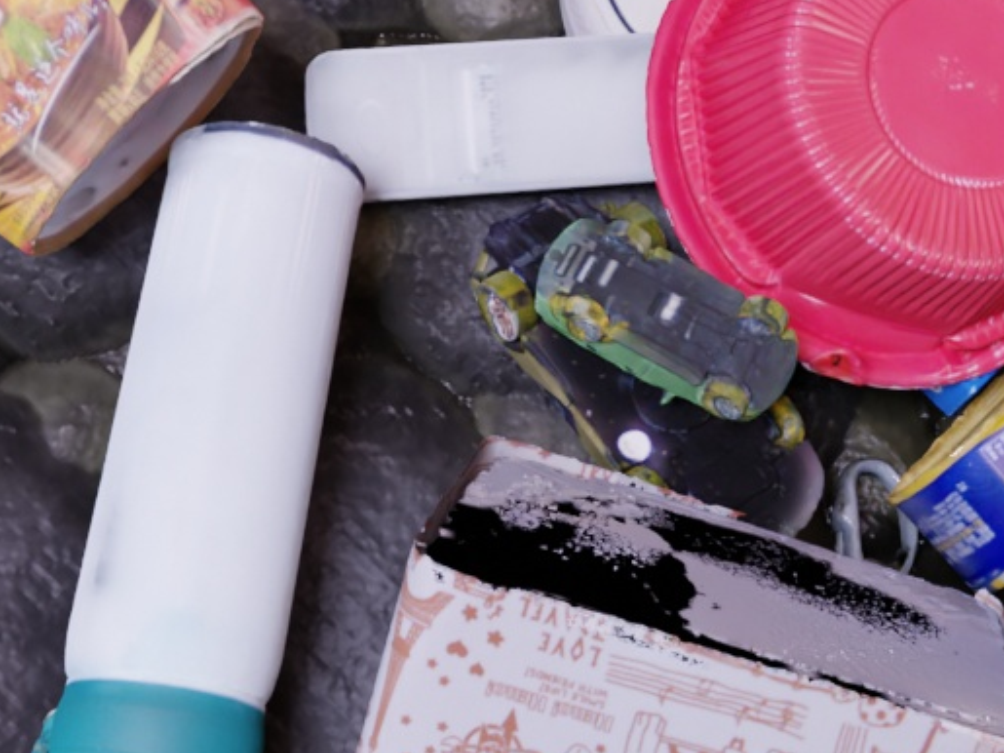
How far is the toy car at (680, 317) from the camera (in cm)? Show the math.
Edge pixels: (545, 253), (788, 385)
Actual size ≈ 9.3 cm
Size in pixels = √((788 − 545)² + (385 − 253)²) = 277 px
Focal length ≈ 1790 px
Depth = focal length × actual size / size in pixels = 1790 × 9.3 / 277 = 60.1 cm
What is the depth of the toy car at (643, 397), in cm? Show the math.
Edge pixels: (518, 210), (797, 534)
Actual size ≈ 15.1 cm
Size in pixels = √((797 − 518)² + (534 − 210)²) = 428 px
Depth = focal length × actual size / size in pixels = 1790 × 15.1 / 428 = 63.2 cm
